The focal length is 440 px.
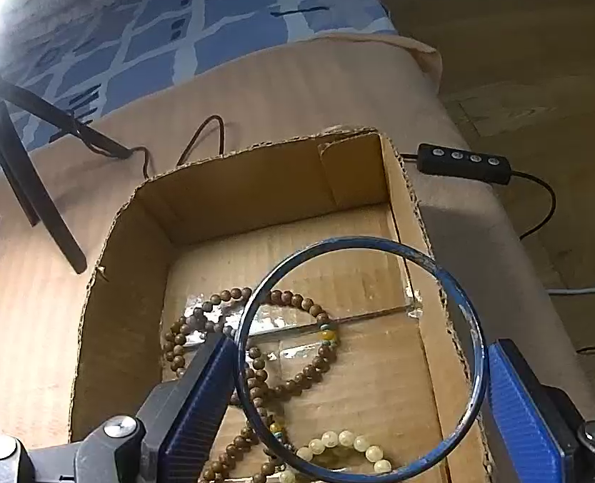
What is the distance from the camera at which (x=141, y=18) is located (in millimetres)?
734

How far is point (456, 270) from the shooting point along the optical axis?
25.3 cm

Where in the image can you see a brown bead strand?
(258,379)

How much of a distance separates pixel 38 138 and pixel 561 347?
2.187 ft

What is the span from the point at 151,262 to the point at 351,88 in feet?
0.753

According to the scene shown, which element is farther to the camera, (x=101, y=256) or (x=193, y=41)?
(x=193, y=41)

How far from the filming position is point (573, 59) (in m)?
0.801

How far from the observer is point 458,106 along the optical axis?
2.630 ft

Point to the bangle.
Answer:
(463,315)

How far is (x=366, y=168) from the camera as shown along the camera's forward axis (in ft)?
0.823

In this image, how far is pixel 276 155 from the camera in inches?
9.83

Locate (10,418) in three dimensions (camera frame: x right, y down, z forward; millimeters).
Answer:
(-230, 138, 271)

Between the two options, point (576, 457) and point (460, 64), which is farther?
point (460, 64)

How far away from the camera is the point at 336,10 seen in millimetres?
505

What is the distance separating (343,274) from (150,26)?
657mm

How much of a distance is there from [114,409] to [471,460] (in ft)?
0.576

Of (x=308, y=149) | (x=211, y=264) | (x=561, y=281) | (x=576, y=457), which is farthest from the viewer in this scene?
(x=561, y=281)

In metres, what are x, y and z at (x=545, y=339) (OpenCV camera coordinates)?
(0.135, 0.056, 0.211)

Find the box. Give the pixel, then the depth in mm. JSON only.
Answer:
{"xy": [96, 301], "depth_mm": 226}

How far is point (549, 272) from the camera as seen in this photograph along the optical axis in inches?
21.52
